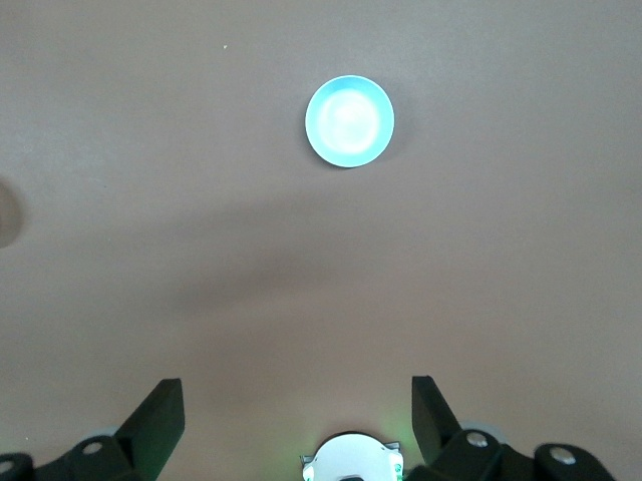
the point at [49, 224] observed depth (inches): 23.9
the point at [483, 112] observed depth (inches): 22.0
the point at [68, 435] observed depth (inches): 28.3
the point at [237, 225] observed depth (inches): 23.9
